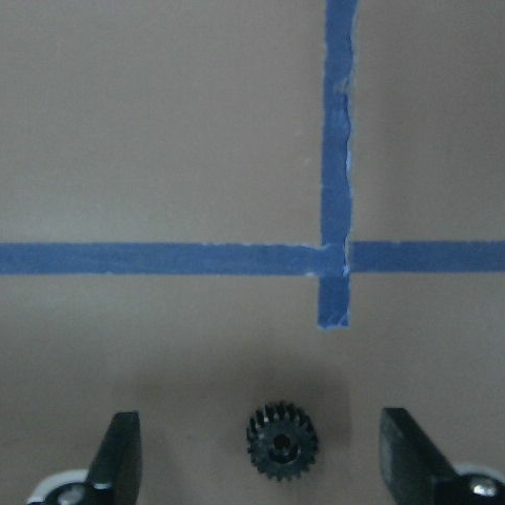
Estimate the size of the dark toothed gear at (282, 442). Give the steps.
True size: about 2.2 cm
Opposite edges: (278, 403), (286, 477)
Size in the image = sqrt((286 - 278)^2 + (477 - 403)^2) = 74 px
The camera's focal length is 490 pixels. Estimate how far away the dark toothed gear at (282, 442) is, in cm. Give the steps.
Distance from the camera = focal length * true size / size in the image = 490 * 2.2 / 74 = 14.6 cm
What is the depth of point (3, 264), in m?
0.152
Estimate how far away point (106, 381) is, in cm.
15.6
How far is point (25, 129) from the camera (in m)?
0.149
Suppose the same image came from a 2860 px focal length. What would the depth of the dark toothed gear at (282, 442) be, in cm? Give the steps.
Distance from the camera = focal length * true size / size in the image = 2860 * 2.2 / 74 = 85.0 cm
